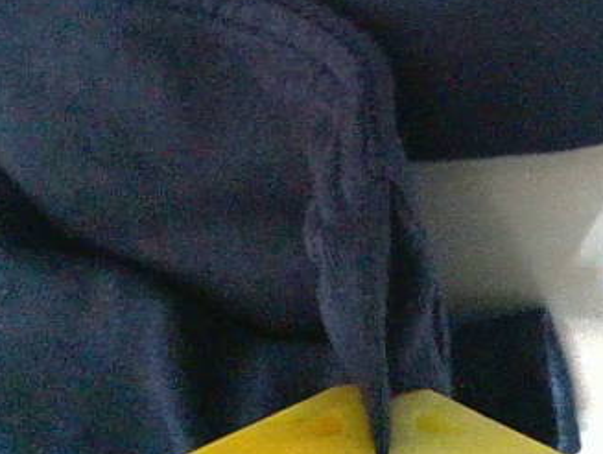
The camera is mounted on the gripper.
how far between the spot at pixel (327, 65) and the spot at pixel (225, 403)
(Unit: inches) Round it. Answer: approx. 3 inches
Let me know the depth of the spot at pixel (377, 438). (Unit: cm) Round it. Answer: approx. 8 centimetres
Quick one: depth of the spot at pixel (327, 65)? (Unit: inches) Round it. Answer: approx. 4 inches
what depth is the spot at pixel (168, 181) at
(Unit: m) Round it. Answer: approx. 0.14 metres
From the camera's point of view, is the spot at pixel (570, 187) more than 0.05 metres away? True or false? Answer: true
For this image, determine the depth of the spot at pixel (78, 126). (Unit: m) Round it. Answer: approx. 0.14 metres
